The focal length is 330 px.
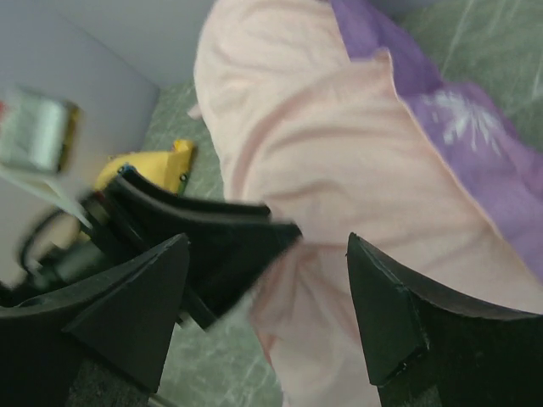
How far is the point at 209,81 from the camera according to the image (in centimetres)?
43.4

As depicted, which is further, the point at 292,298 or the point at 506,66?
the point at 506,66

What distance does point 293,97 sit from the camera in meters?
0.315

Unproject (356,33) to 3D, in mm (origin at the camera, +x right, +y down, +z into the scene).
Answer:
(78, -167, 328)

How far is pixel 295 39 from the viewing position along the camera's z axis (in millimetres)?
363

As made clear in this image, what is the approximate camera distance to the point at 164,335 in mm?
118

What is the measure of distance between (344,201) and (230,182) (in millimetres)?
126

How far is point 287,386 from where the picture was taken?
0.884 feet

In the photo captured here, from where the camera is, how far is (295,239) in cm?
22.3

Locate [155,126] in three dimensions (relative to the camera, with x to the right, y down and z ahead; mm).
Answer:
(-327, -200, 886)

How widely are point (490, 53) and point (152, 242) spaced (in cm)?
50.0

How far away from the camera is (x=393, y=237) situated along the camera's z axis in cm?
24.7

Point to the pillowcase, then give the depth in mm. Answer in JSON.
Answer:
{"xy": [297, 127], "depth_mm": 311}

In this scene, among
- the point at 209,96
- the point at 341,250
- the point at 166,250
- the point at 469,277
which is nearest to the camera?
the point at 166,250

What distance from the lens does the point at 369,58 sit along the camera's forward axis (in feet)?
1.001

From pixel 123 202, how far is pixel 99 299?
3.91 inches

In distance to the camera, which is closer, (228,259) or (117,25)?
(228,259)

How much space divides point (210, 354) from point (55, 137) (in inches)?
18.31
